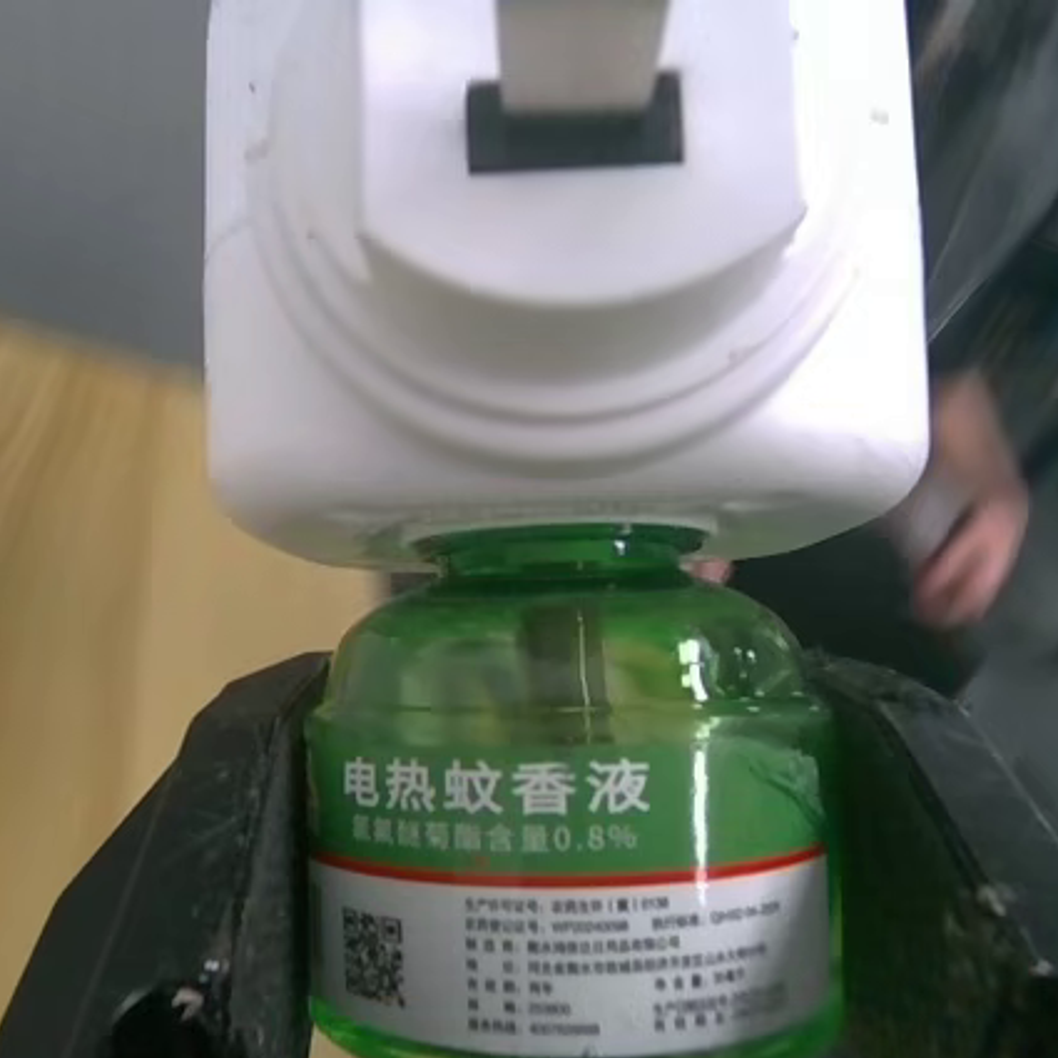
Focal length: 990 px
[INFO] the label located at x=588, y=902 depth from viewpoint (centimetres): 6.7
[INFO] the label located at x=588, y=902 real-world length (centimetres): 3.9
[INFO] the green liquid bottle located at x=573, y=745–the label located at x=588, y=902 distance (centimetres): 1.1
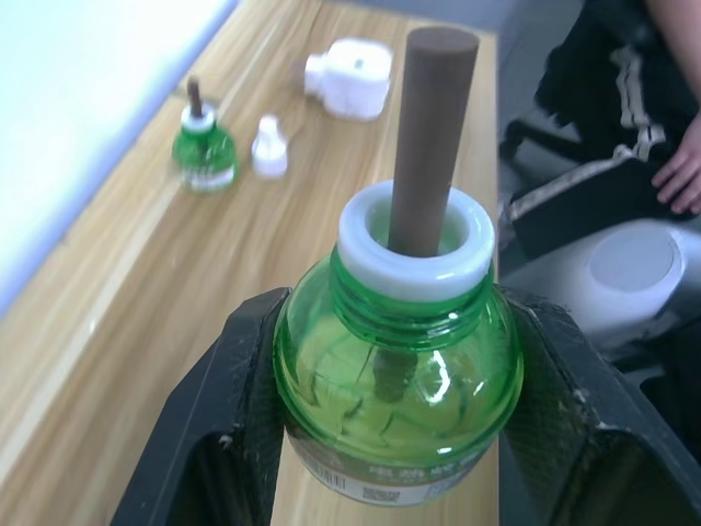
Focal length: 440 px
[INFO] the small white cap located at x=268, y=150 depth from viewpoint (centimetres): 31.2
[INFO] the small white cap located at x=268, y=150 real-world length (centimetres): 4.4
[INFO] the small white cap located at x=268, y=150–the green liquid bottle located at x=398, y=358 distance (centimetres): 27.0
